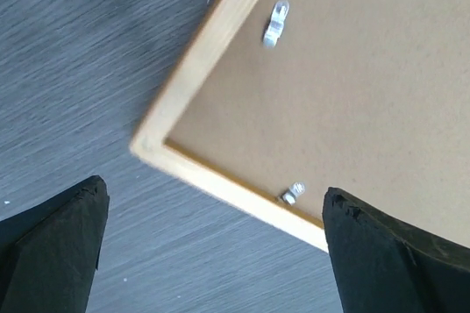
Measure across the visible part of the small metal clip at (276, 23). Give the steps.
Physical size ~ 2.6 cm
Edges: (268, 47), (285, 0)
Size in the image = sqrt((285 - 268)**2 + (47 - 0)**2) = 50 px
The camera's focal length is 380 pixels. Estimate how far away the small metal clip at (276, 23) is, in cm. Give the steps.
Distance = focal length * physical size / size in the image = 380 * 2.6 / 50 = 19.8 cm
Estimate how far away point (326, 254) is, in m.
0.293
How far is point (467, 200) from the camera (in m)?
0.278
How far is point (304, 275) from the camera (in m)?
0.303
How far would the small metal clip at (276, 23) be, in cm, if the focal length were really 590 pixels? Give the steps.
Distance = focal length * physical size / size in the image = 590 * 2.6 / 50 = 30.7 cm
